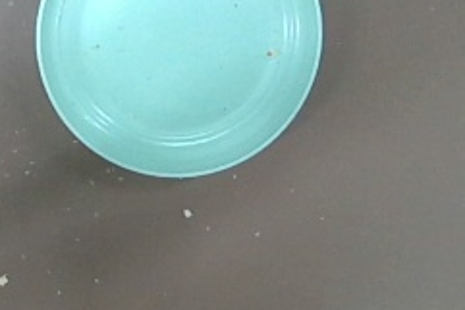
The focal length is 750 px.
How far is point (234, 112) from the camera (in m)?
0.546
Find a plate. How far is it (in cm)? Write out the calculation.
Location: (178, 27)
Edges: (37, 34), (321, 34)
Apparent size = 321 - 37 = 284 px
Physical size: about 19.8 cm
Distance from the camera = focal length * physical size / apparent size = 750 * 19.8 / 284 = 52.3 cm
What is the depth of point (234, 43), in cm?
53.6
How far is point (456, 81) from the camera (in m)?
0.557
